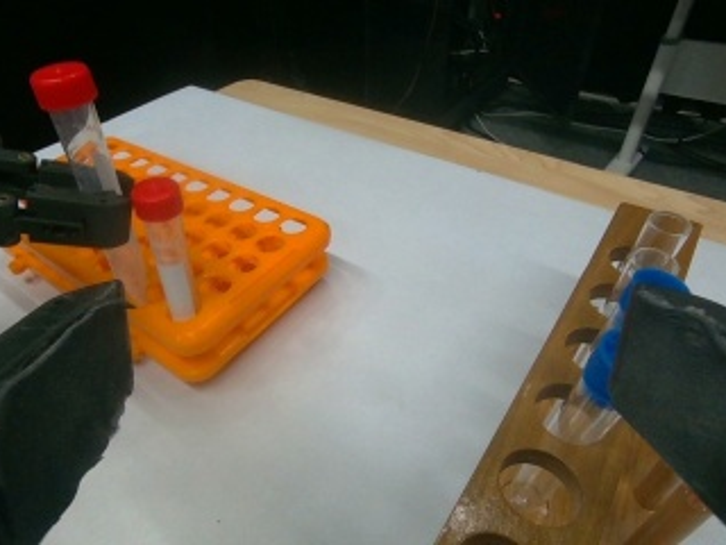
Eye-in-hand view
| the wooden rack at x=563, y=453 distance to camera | 0.15 metres |
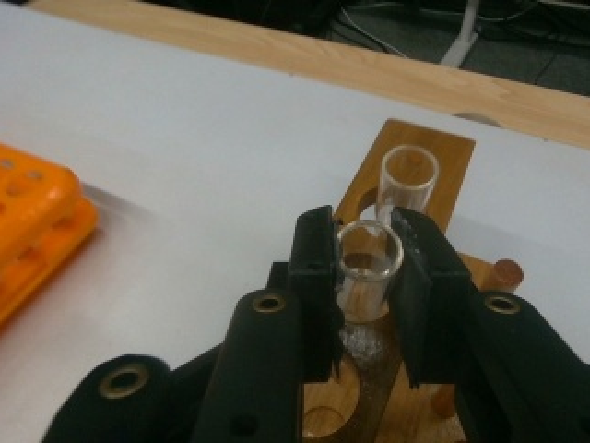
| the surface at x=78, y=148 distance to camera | 0.30 metres |
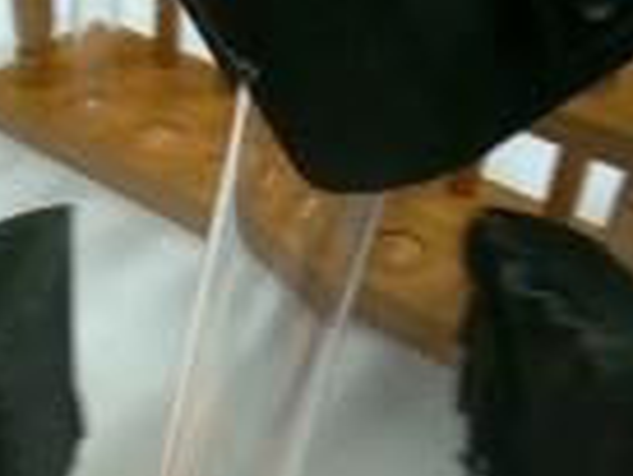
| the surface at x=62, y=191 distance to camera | 0.33 metres |
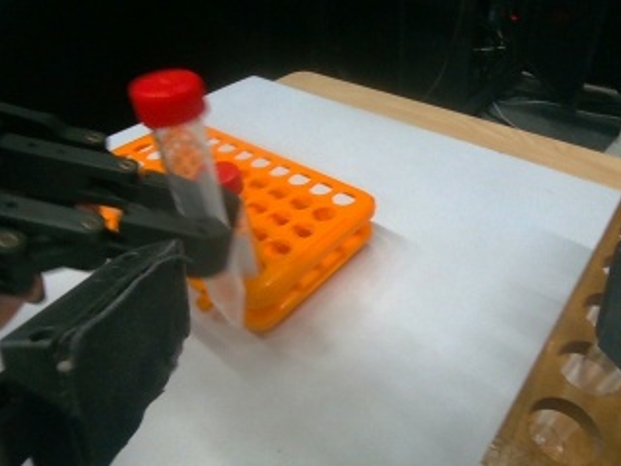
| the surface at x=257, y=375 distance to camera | 0.26 metres |
